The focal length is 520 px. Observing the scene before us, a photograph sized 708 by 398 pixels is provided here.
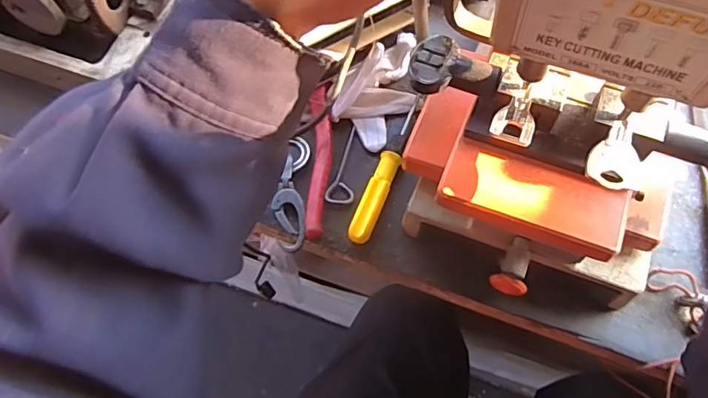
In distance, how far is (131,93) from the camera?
0.207m

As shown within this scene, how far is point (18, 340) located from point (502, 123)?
240 mm

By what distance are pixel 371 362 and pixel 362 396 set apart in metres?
0.044

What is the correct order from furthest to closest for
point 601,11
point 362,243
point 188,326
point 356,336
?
point 356,336, point 362,243, point 188,326, point 601,11

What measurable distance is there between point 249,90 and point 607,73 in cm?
15.4

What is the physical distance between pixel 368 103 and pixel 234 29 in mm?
209

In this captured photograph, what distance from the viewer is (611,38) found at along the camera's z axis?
0.659 ft

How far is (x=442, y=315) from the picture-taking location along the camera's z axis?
65.2cm

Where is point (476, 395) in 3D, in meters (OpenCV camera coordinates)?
(0.236, 0.375, 0.984)

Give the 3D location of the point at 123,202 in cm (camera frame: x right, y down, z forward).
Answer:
(-8.8, 0.1, 20.4)

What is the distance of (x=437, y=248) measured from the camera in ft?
1.175

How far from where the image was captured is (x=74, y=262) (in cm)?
22.4

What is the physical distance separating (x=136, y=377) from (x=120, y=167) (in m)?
0.097

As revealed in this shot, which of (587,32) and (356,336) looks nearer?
(587,32)

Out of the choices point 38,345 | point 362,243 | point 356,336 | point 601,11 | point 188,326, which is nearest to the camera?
point 601,11

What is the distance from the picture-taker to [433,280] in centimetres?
35.8

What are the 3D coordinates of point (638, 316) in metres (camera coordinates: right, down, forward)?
(0.190, 0.078, 0.335)

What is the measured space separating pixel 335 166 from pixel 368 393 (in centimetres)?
28.9

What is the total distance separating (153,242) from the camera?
0.213 metres

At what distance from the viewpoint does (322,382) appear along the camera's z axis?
58.8 cm

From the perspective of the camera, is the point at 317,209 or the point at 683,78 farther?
the point at 317,209

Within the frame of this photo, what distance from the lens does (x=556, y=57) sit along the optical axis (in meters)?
0.223
